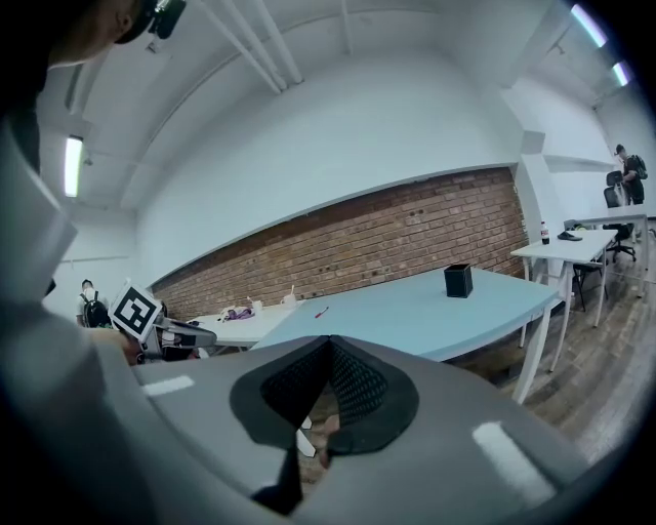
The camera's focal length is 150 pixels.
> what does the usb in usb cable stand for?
universal serial bus
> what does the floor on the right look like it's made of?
it looks like wood or wood-style planks.
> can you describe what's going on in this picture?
it's a wide fisheye view from a gripper in a large room with white walls, long tables and a strip of brick along one wall. a few people are around the edges, and some small items are sitting on the tables. the gripper's dark textured fingers are at the bottom center.
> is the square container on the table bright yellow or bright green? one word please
black
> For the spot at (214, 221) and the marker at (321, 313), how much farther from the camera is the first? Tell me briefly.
Roughly 1.5 ft.
